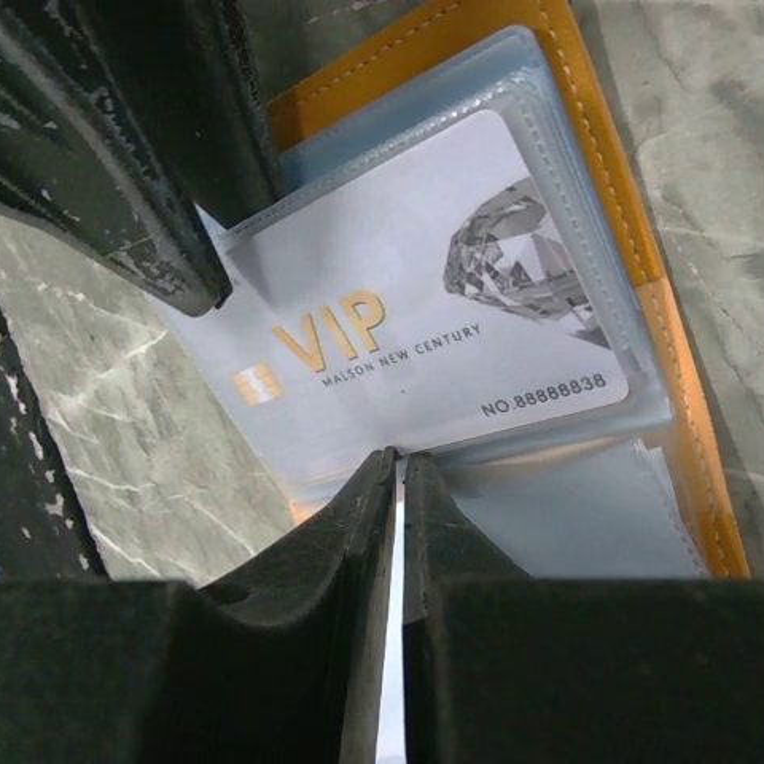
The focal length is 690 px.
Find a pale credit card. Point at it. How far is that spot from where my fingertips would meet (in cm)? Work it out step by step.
Where the fingertips would meet: pixel (398, 465), depth ≈ 14.9 cm
Pale credit card: pixel (405, 333), depth ≈ 13.1 cm
Forward = object depth - fingertip depth = 13.1 - 14.9 = -1.8 cm
Right of the fingertips ≈ 0.2 cm
Down from the fingertips ≈ -2.7 cm
Straight-line distance = √(forward² + right² + down²) = √((-1.8)² + 0.2² + (-2.7)²) = 3.3 cm
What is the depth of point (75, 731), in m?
0.03
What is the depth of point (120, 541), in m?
0.22
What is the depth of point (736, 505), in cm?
12.7
